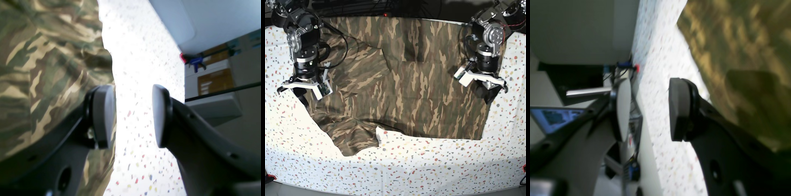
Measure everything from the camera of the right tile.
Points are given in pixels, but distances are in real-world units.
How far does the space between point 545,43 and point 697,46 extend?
2.170 ft

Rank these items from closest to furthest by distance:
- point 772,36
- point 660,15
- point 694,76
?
point 772,36 < point 694,76 < point 660,15

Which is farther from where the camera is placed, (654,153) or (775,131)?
(654,153)

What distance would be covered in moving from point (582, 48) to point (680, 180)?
26.88 inches

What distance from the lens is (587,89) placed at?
3.900 feet

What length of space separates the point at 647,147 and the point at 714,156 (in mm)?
626

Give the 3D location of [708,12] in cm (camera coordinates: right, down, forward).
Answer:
(8.0, -14.4, 25.3)

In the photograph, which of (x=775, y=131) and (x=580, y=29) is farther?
(x=580, y=29)

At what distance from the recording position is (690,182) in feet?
1.070

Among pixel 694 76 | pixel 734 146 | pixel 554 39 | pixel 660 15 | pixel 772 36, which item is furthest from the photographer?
pixel 554 39

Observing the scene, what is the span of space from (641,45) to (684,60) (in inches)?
15.96

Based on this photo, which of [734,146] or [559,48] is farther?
[559,48]

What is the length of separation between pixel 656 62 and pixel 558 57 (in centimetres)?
49.2

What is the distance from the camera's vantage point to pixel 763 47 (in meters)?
0.173

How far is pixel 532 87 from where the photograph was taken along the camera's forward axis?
5.130 feet

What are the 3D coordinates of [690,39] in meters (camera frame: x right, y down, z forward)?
(0.062, -0.121, 0.313)

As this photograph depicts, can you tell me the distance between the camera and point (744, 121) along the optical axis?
20.0 centimetres

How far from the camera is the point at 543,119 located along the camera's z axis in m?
0.827

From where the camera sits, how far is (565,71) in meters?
1.084

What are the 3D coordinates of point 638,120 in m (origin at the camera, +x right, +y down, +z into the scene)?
(-0.104, 0.108, 0.700)

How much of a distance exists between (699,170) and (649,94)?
1.228 ft

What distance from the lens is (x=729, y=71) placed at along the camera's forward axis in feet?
0.726

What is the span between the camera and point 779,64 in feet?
0.519
